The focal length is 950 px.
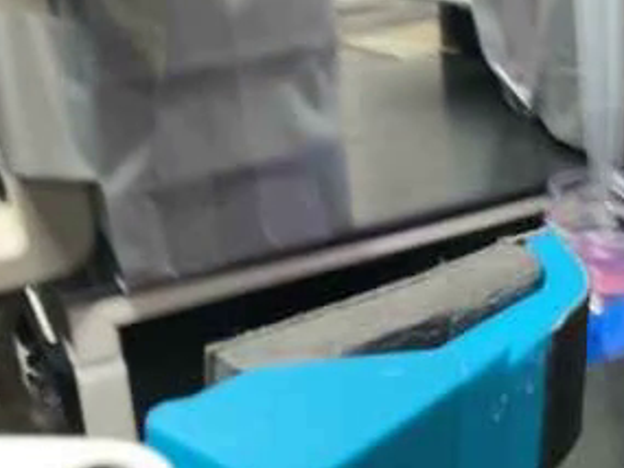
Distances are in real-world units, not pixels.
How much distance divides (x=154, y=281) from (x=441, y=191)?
4.92 inches

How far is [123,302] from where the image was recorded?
13.28 inches

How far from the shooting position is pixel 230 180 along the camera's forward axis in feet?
1.08

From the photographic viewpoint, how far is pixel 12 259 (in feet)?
1.09

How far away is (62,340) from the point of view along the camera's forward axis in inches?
13.53

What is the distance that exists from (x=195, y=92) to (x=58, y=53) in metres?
0.04

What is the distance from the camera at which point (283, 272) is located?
355 mm

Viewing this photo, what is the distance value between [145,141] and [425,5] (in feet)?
1.85

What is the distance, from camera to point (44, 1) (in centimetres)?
30.1

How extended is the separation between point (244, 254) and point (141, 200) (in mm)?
42

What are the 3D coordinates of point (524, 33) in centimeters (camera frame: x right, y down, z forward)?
(10.6, -10.0, 46.4)

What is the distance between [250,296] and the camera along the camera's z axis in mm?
363

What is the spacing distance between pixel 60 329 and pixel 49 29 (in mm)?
103

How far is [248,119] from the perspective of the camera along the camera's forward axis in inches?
12.80

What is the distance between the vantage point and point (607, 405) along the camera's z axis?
0.25 m

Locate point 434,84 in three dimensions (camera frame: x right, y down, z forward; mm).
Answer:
(73, -90, 566)

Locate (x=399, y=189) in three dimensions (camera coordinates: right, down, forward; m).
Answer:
(0.036, -0.019, 0.400)

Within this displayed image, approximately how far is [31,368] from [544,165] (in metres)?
0.22
